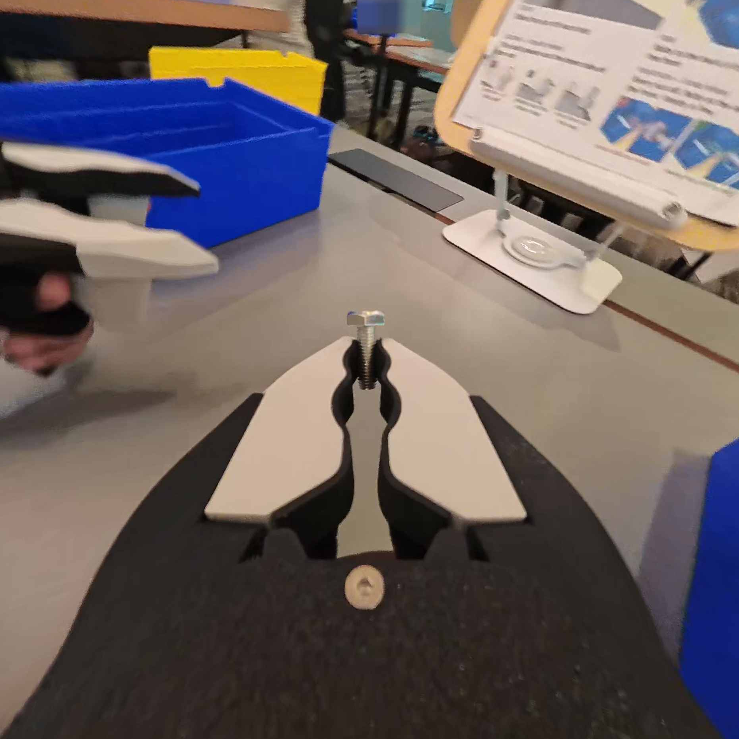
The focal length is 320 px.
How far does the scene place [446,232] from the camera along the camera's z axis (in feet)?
1.510

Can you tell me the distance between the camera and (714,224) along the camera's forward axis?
0.270m

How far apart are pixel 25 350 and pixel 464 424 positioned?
24.8 centimetres

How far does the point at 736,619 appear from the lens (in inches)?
6.50

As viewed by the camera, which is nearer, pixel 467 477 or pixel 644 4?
pixel 467 477

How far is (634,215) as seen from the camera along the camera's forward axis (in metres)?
0.288

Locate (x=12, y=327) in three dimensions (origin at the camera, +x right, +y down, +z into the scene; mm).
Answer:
(-176, -21, 158)

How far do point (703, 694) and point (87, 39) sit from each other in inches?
38.66

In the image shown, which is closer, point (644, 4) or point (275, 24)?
point (644, 4)

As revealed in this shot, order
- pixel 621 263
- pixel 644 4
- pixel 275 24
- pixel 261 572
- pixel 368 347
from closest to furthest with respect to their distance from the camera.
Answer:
1. pixel 261 572
2. pixel 368 347
3. pixel 644 4
4. pixel 621 263
5. pixel 275 24

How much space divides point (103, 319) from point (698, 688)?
35.8 centimetres

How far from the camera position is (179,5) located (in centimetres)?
53.8

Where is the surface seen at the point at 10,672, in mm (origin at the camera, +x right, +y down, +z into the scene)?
(-160, 135, 145)

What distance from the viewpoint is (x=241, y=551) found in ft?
0.189

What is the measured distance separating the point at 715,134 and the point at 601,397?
23.2 centimetres

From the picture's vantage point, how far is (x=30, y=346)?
18.6cm

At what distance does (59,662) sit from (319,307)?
0.301 metres

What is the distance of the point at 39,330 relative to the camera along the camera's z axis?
0.163 metres

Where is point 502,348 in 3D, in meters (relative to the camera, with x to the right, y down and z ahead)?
(0.137, -0.021, 0.328)

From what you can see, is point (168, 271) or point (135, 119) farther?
point (135, 119)

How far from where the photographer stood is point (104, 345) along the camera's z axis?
261mm

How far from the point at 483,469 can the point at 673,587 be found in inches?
9.56

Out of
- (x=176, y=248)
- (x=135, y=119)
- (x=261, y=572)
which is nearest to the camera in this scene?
(x=261, y=572)
